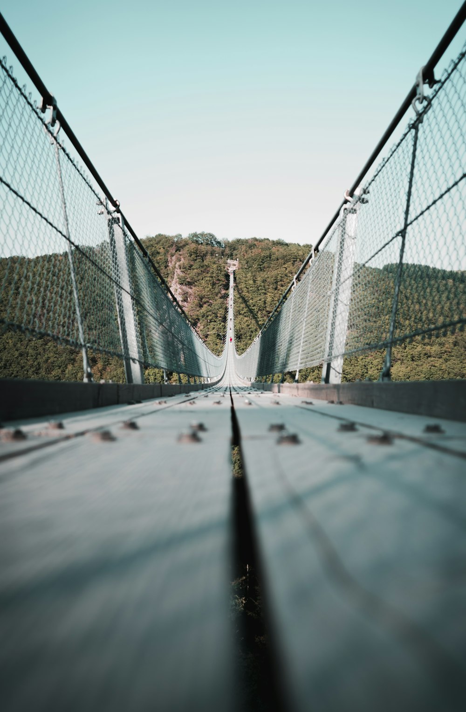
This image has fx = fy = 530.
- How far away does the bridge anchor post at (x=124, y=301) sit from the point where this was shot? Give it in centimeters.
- 338.4 centimeters
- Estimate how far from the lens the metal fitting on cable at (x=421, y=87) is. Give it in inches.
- 83.4 inches
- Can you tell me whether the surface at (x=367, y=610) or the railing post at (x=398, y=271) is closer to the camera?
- the surface at (x=367, y=610)
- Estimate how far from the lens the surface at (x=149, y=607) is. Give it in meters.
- 0.726 meters
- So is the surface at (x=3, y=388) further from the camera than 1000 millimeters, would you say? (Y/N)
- Y
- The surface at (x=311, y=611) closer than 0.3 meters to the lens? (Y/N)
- N
